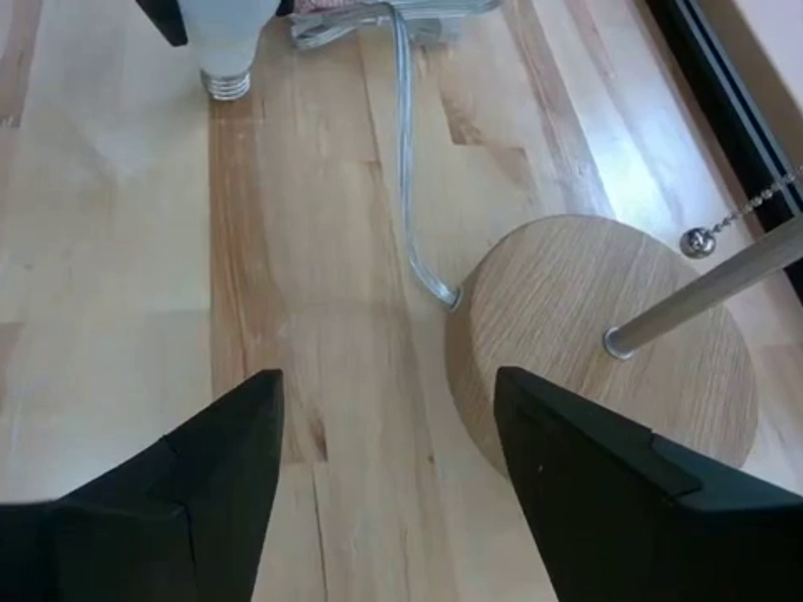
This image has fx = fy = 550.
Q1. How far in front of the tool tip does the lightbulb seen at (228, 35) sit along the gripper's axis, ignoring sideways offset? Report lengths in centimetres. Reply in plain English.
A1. Measured along the approach axis, the fingertips are short of the lightbulb seen at (228, 35) by 17.1 cm.

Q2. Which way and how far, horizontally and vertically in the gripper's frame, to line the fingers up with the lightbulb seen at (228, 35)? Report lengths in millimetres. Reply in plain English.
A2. To line the gripper up with the lightbulb seen at (228, 35) in its own frame, it should move 66 mm to the left and 79 mm up.

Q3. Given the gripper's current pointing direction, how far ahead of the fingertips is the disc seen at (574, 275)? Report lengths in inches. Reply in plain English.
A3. The approach depth from the fingertips to the disc seen at (574, 275) is about 5.7 in.

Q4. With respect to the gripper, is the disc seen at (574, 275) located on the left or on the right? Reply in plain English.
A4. To grasp the disc seen at (574, 275), the jaws have to slide right.

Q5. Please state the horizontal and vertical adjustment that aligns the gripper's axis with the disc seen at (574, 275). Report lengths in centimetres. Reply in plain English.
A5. The sideways and vertical offset from the gripper's axis to the disc seen at (574, 275) is 9.2 cm to the right and 2.4 cm down.

